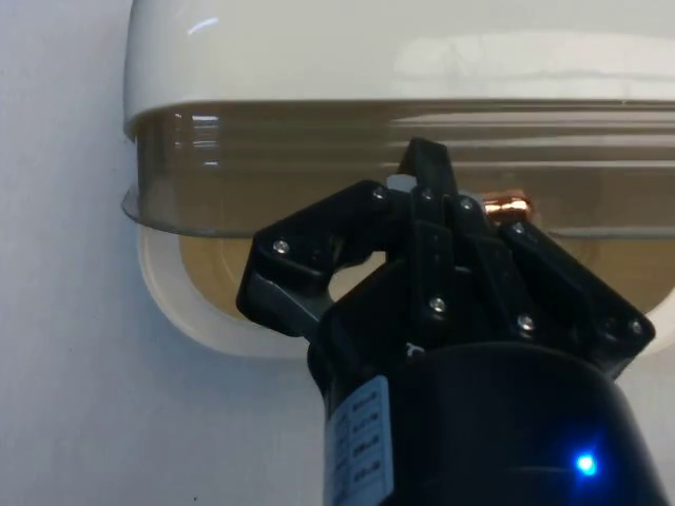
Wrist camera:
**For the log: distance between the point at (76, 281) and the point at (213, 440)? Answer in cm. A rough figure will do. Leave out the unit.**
17

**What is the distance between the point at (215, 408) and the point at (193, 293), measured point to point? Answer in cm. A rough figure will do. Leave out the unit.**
17

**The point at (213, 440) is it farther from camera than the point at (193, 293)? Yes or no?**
Yes

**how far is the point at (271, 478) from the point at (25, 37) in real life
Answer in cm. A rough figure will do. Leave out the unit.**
40

